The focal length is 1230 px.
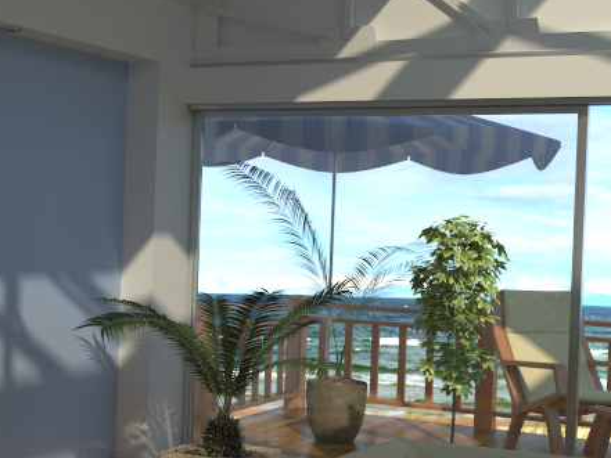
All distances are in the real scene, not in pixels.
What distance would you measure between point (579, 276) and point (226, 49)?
2.29 meters

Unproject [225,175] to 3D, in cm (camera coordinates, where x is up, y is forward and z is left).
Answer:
(31, 697, 46)

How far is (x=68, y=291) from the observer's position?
6291 mm

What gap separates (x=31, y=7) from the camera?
5596 mm

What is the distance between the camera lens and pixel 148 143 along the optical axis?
6.69 metres

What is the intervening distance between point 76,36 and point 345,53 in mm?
1483

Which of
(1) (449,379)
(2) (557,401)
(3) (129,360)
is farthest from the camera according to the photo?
(3) (129,360)

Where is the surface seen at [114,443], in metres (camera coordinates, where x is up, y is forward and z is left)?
(-1.19, 6.75, 1.06)

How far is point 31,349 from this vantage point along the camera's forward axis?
19.7 feet

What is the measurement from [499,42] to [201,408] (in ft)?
8.60

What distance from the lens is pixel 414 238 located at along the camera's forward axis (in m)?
6.52

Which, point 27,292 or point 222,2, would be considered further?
point 222,2

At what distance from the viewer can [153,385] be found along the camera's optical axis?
22.1 feet

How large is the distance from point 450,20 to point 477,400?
6.43 feet

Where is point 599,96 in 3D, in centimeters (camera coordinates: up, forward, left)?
(63, 603, -139)

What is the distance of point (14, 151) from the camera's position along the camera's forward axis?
583cm

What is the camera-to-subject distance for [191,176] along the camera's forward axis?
23.1ft

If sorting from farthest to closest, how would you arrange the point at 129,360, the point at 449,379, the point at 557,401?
the point at 129,360 > the point at 557,401 > the point at 449,379

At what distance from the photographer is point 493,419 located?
20.8 ft

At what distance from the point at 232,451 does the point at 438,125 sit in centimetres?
202

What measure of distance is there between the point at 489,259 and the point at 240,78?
1855 millimetres

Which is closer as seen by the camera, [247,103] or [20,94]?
[20,94]

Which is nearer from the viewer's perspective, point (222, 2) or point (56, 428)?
point (56, 428)
